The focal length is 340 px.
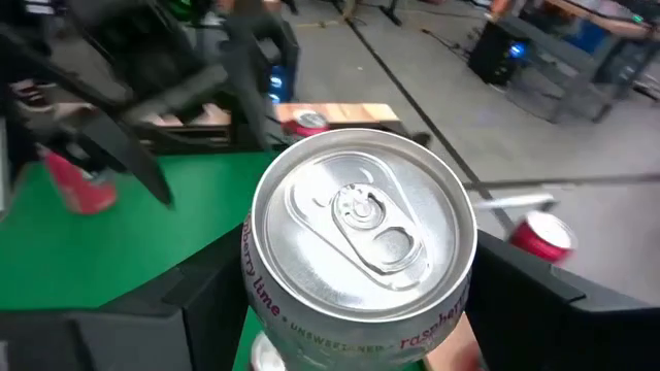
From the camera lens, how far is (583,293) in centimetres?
6.2

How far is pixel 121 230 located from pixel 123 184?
10.0 centimetres

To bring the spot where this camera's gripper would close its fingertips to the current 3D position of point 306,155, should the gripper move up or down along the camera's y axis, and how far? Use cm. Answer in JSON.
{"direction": "up", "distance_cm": 2.6}

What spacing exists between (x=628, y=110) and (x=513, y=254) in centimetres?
435.1

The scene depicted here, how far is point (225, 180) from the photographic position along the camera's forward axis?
603mm

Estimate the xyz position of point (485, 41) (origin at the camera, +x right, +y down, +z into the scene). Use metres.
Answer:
(1.477, -1.342, 3.130)

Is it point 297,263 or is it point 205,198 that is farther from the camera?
point 205,198

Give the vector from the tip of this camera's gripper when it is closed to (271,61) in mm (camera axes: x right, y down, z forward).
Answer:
(-55, -116, 155)

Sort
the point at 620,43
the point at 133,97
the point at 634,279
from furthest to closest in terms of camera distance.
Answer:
the point at 620,43 > the point at 634,279 > the point at 133,97

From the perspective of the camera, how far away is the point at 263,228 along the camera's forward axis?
3.11 inches

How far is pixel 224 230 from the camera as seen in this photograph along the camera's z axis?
52.6cm

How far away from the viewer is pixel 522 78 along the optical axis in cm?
314.4

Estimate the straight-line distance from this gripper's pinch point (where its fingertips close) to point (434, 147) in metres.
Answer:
2.256

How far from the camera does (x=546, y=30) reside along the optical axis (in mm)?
2858

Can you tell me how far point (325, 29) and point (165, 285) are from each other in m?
3.853

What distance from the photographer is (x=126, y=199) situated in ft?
1.760

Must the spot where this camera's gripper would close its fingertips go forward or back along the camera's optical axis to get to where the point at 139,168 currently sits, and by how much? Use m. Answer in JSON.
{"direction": "forward", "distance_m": 0.107}

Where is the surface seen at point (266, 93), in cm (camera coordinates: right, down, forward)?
(-4.9, -7.2, 26.6)

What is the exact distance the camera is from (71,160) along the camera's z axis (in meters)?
0.240

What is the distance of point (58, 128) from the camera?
217mm

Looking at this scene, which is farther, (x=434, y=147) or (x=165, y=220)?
(x=434, y=147)

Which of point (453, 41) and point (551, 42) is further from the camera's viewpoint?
point (453, 41)

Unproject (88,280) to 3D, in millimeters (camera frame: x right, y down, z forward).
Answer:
(-313, 126, 432)

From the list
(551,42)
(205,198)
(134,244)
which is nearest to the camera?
(134,244)

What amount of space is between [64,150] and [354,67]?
9.532 feet

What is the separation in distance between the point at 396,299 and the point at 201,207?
530mm

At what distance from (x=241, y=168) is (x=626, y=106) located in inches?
164.65
